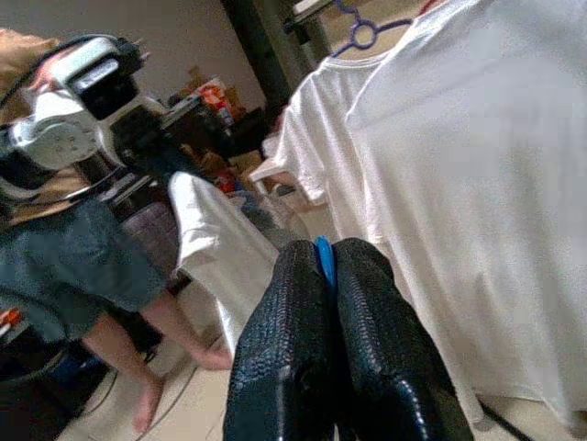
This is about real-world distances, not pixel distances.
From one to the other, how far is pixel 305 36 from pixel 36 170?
0.615m

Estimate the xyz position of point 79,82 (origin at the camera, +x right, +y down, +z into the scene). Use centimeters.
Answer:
(-16.9, -10.5, 28.7)

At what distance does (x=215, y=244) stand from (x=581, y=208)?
530mm

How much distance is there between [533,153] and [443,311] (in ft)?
1.152

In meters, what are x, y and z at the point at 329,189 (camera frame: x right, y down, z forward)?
(0.070, -0.051, 0.721)

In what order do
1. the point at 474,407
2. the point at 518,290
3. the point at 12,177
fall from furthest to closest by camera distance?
the point at 474,407, the point at 518,290, the point at 12,177

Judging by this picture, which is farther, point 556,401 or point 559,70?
point 556,401

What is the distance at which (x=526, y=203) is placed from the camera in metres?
0.562

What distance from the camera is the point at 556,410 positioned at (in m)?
0.701

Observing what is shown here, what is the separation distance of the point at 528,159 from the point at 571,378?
1.403 ft

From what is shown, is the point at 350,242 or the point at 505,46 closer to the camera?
the point at 350,242

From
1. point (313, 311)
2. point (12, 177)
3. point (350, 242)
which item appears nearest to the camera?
point (313, 311)

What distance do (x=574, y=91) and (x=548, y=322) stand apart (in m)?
0.376

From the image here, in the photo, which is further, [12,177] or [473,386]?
[473,386]

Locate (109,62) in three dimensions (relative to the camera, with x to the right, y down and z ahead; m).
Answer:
(-0.147, -0.122, 0.291)

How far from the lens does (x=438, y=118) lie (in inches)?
21.62

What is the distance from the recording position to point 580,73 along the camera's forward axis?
0.467 meters

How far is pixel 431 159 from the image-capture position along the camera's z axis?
584 millimetres

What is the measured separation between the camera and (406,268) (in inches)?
27.13

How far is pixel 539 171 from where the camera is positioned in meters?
0.534

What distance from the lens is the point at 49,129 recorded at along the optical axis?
0.329 meters

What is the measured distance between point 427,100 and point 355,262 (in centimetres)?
52.6

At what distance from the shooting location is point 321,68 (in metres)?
0.633
